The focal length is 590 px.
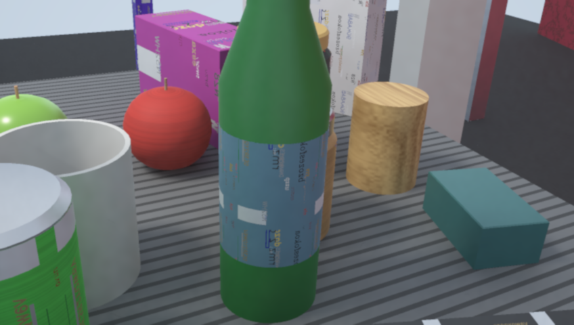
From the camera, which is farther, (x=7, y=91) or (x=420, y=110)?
(x=7, y=91)

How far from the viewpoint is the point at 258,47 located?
28.1 cm

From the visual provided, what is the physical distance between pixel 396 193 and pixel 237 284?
199 millimetres

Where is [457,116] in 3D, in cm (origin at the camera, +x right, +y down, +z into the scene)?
(60.6, -16.5, 209.0)

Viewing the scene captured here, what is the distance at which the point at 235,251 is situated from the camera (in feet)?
1.081

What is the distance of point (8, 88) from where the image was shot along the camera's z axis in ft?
2.237

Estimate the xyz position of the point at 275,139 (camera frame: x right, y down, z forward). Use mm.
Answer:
(-6, -12, 292)

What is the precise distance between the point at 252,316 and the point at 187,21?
1.181 ft

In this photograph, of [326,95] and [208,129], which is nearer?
[326,95]

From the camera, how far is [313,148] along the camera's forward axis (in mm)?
303

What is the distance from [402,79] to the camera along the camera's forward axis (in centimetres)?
200.4

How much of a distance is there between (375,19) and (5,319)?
48.7 cm

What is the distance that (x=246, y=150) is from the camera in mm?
298

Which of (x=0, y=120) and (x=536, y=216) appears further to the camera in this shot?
(x=0, y=120)

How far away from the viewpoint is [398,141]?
1.538 ft

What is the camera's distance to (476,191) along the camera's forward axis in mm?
429

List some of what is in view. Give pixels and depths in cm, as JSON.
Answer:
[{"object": "box", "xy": [484, 218], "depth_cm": 39.5}, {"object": "cylinder", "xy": [386, 137], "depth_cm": 46.7}]

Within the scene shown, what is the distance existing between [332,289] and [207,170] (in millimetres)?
187
